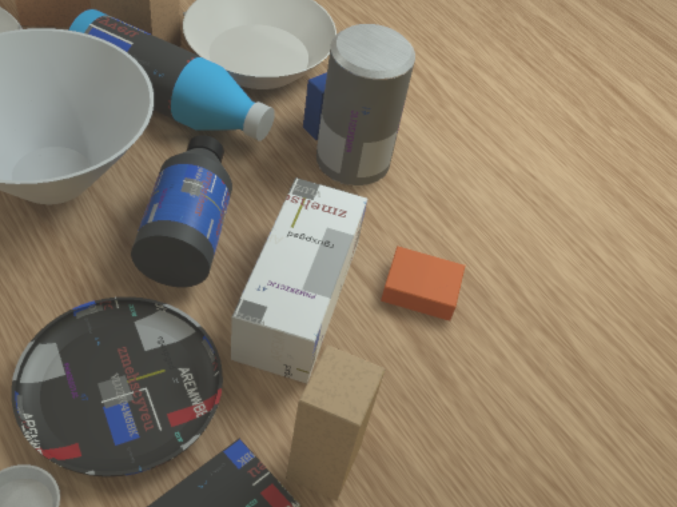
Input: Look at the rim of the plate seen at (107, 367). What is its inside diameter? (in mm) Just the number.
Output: 134
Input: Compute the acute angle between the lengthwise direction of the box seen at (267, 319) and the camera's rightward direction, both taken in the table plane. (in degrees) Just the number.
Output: 74
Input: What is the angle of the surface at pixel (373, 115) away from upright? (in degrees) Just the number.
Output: 0
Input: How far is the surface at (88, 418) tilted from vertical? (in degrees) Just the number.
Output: 90
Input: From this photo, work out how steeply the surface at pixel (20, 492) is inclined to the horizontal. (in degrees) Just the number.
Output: 0
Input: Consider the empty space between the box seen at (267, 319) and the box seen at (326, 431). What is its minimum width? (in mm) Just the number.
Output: 35
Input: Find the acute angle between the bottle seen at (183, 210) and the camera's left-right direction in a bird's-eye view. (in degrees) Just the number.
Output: 83
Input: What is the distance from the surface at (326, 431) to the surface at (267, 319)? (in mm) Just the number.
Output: 107
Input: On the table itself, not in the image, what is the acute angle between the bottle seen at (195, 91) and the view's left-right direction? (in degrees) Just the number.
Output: 28
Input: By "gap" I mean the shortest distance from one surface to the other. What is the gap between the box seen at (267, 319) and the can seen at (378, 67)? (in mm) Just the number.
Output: 58
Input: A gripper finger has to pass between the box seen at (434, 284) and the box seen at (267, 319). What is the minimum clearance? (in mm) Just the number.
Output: 31
